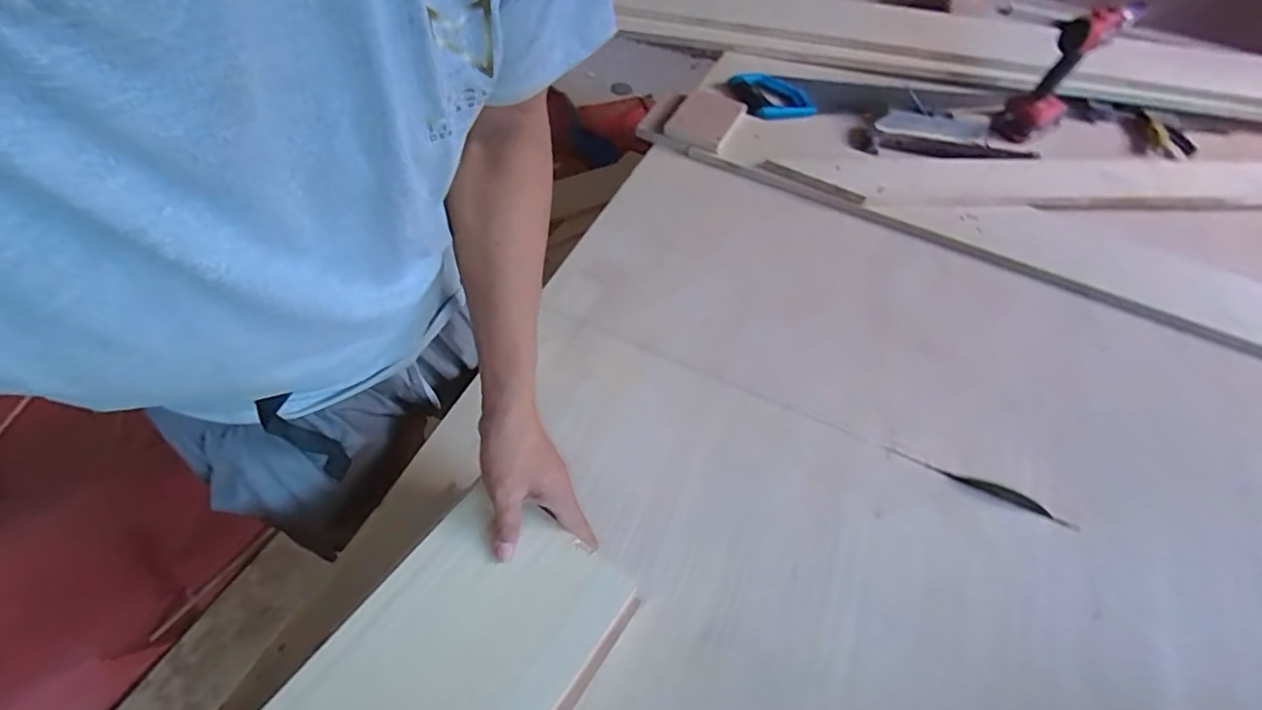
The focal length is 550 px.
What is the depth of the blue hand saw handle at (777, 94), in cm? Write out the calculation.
Opposite edges: (726, 81), (817, 111)
True size ≈ 18.8 cm
Size in the image = √((817 − 726)² + (111 − 81)²) = 96 px
Distance from the camera = focal length × true size / size in the image = 550 × 18.8 / 96 = 107.7 cm
